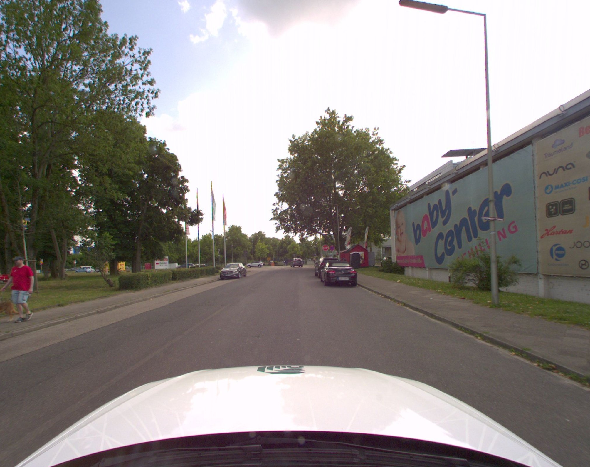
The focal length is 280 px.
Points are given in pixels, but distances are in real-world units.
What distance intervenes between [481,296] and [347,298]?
4472 millimetres

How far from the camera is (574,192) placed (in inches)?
479

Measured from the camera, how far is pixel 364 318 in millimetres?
7082

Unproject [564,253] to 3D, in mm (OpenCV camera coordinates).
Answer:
(11035, 889, 12529)

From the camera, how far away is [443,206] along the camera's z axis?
2215 cm

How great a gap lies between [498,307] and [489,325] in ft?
7.76

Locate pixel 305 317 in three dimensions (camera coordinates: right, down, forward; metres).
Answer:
(0.25, 2.15, 7.21)

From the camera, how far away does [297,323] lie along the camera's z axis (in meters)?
6.60

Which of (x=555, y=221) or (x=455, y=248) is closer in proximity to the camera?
(x=555, y=221)

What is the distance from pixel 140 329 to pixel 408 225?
27081mm

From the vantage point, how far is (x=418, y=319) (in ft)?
23.8

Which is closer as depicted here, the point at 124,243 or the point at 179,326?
the point at 179,326

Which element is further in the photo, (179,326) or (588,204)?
(588,204)

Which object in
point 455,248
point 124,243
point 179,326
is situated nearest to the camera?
point 179,326

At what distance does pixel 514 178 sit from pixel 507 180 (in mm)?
429

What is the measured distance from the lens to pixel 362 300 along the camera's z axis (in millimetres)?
10434

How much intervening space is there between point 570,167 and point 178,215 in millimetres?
28403

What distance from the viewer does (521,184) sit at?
585 inches

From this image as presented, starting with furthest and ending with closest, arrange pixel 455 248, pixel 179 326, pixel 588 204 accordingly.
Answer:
pixel 455 248, pixel 588 204, pixel 179 326

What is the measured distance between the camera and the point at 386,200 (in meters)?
39.1

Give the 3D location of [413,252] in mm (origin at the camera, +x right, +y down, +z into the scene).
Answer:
(11076, 1823, 27668)

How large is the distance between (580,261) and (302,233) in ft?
129

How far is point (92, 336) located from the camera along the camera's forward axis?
19.6ft
